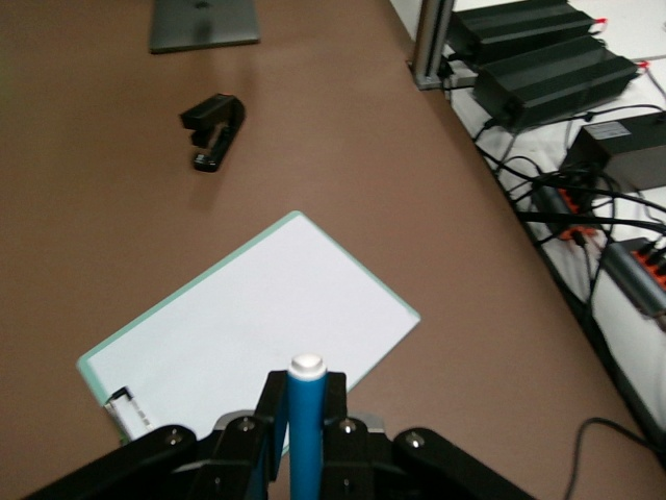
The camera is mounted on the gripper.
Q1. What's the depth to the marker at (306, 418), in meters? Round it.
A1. I'd say 0.15 meters.

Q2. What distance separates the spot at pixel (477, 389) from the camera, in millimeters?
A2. About 414 millimeters from the camera.

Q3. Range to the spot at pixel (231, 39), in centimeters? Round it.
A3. 78 centimeters from the camera.

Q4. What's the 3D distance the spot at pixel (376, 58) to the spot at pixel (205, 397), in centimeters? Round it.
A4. Roughly 66 centimeters.

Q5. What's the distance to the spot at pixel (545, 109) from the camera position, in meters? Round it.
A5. About 0.63 meters.

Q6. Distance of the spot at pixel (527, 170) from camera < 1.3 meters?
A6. yes

